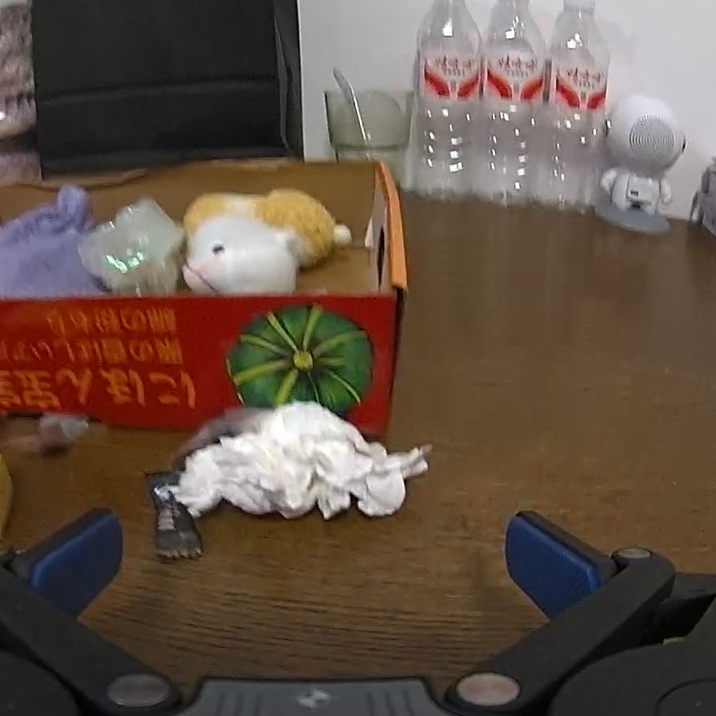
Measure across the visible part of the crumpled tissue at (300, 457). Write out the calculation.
True span ≈ 4.4 cm
Edge pixels: (299, 516), (301, 403)
Apparent span = √((301 − 299)² + (516 − 403)²) = 113 px
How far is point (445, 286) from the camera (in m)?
0.396
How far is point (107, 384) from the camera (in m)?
0.252
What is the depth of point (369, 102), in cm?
53.9
